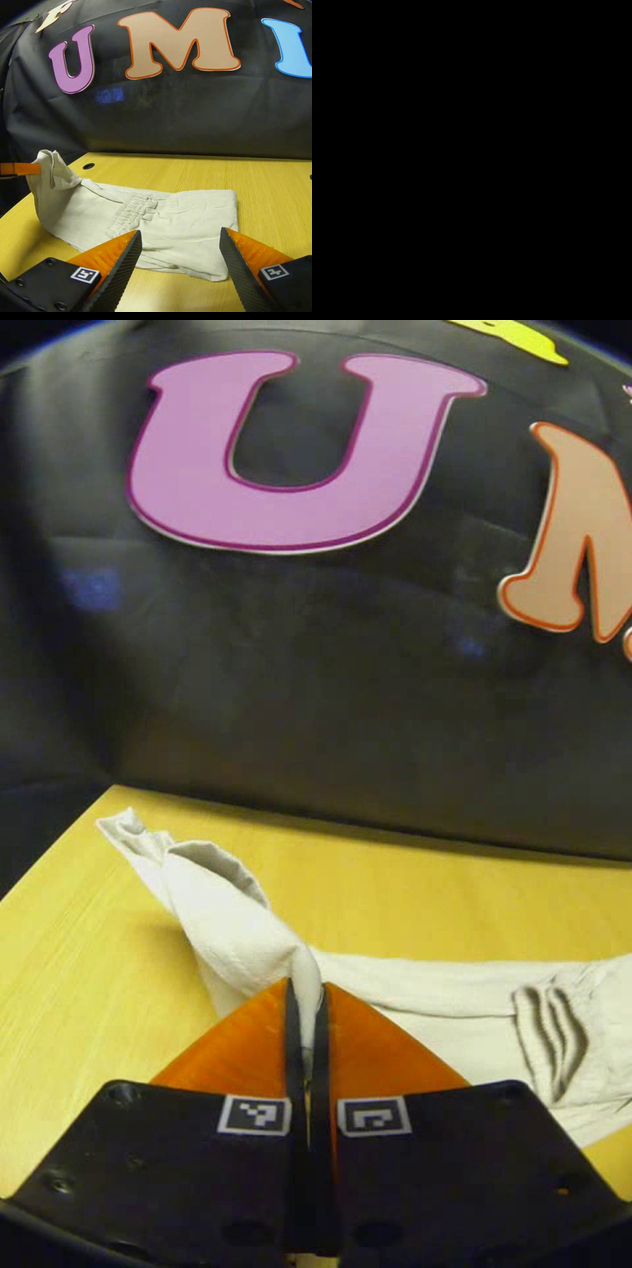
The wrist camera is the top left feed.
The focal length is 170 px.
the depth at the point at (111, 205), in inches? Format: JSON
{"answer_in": 14.7}
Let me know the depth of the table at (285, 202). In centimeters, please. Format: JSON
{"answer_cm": 29.5}
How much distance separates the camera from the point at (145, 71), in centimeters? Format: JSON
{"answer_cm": 46.0}
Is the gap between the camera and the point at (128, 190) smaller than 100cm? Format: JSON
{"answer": true}
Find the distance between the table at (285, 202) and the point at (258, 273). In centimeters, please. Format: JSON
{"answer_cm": 35.6}
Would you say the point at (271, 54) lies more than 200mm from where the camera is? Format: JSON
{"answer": true}
